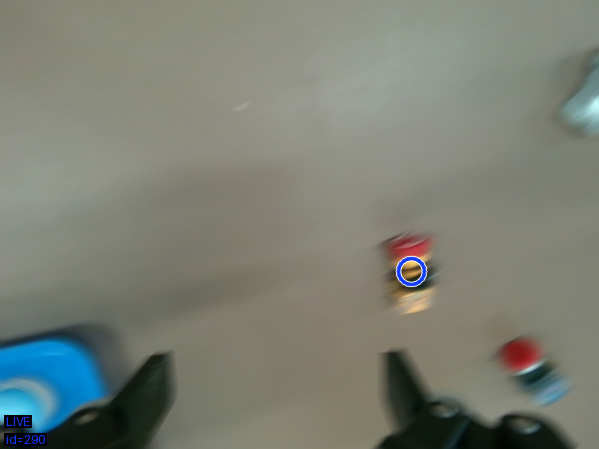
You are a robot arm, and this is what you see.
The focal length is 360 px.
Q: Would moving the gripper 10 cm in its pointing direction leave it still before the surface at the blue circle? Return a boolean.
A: true
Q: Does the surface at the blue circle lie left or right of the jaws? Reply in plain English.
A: The surface at the blue circle lies to the gripper's right.
